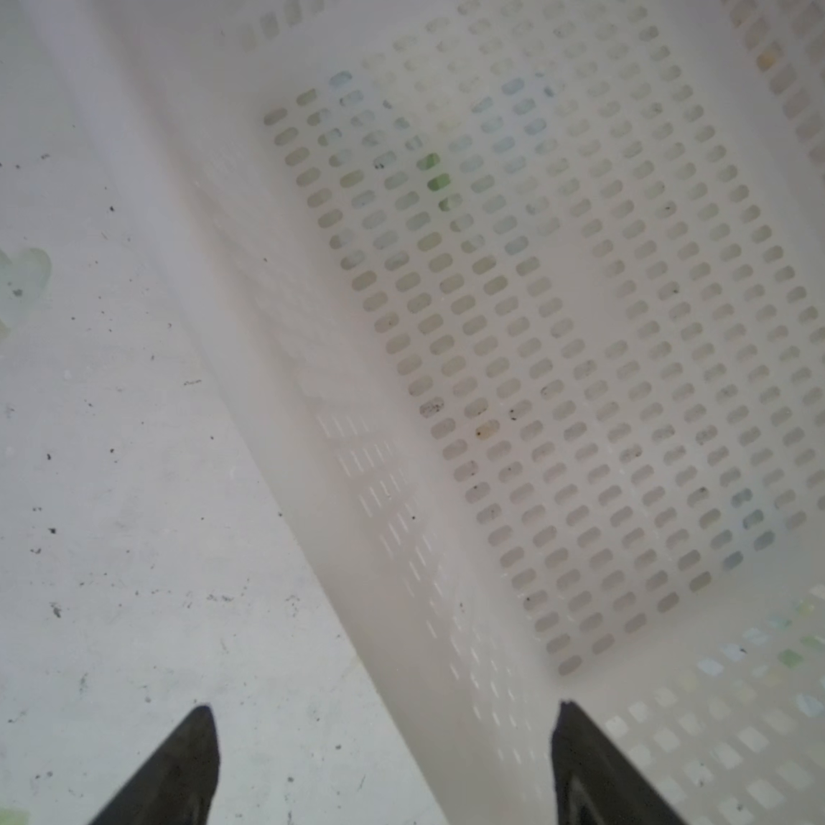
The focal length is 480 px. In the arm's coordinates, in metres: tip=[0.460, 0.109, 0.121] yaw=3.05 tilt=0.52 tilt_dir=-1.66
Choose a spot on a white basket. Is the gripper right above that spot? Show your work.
White basket: pixel (629, 285)
Going straight down, the gripper lands at: (381, 710)
Error right in the picture ≈ 0.110 m
Error up in the picture ≈ 0.124 m
Picture right, in the arm's axes = (cos(yaw), sin(yaw)) = (cos(3.05), sin(3.05)) = (-0.996, 0.091)
Picture up, in the arm's axes = (-sin(yaw), cos(yaw)) = (-0.091, -0.996)
Move = error right · picture right + error up · picture up = 0.110 · (-0.996, 0.091) + 0.124 · (-0.091, -0.996) = (-0.121, -0.113) m
Target = tip + move = (0.460, 0.109) + (-0.121, -0.113) = (0.339, -0.004) m
Distance to move = √((-0.121)² + (-0.113)²) = 0.166 m
Lined up (within 0.02 m)? 0.166 ≥ 0.02, so no
